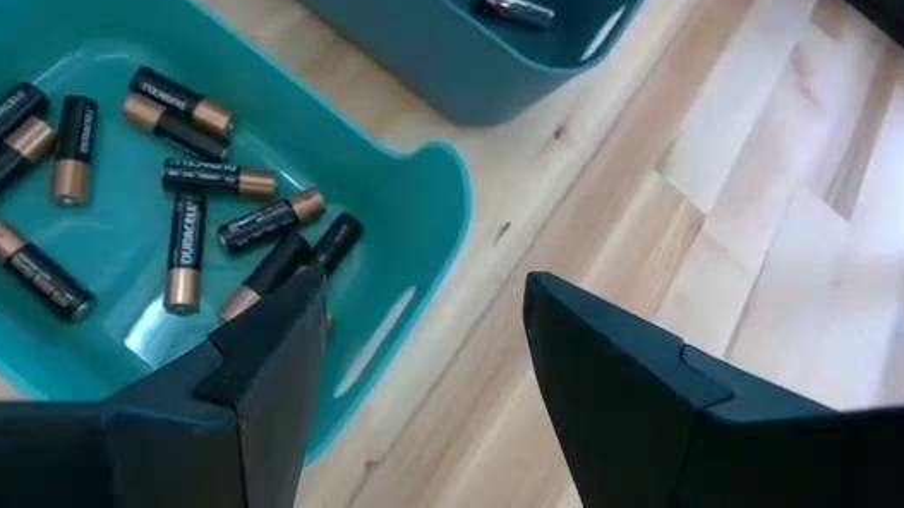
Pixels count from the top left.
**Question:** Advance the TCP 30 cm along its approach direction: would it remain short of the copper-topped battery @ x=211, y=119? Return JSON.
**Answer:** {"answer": false}

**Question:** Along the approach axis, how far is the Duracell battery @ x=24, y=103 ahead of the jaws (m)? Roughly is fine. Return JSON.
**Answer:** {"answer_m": 0.14}

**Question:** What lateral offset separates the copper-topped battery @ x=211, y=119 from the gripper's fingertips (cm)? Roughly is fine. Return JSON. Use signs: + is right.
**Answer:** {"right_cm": -9}

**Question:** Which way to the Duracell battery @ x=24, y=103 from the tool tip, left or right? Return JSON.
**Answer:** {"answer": "left"}

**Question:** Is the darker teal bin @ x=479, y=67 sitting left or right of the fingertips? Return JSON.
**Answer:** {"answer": "right"}

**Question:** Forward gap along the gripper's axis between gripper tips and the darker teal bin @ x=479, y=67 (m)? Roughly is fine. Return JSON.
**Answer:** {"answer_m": 0.16}

